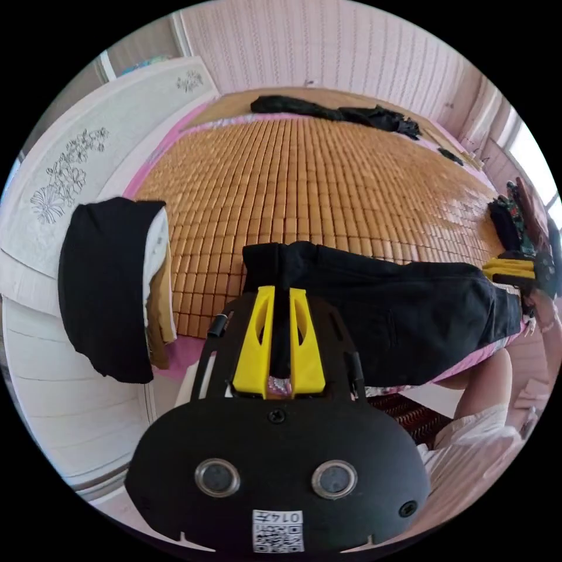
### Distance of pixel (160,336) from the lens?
Estimated at 25.9 cm.

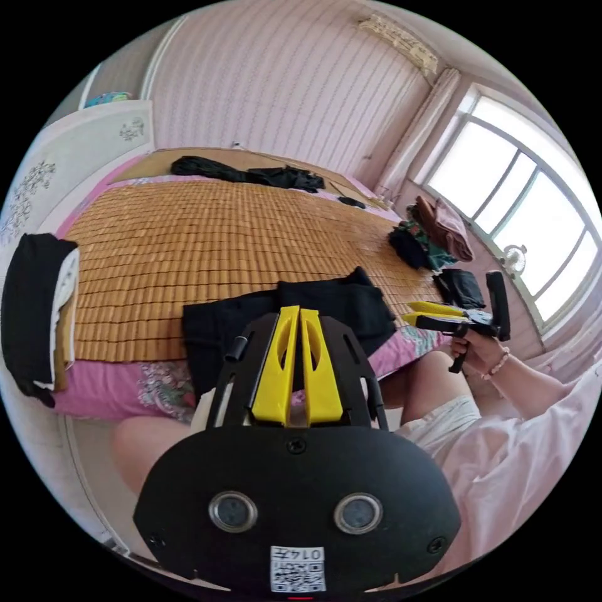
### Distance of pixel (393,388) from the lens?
Estimated at 60.5 cm.

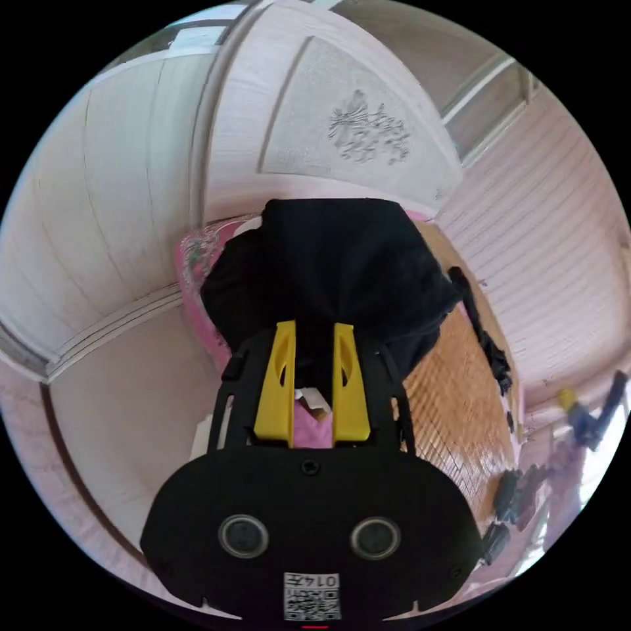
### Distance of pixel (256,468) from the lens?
Estimated at 4.4 cm.

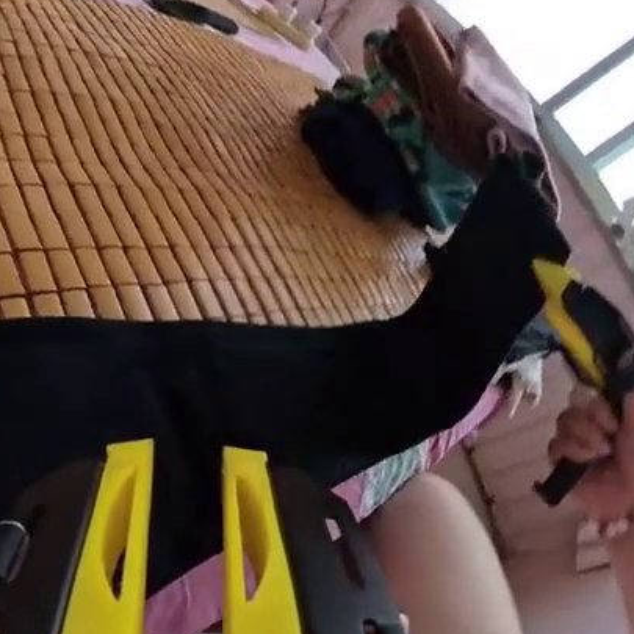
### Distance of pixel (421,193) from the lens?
Estimated at 85.8 cm.

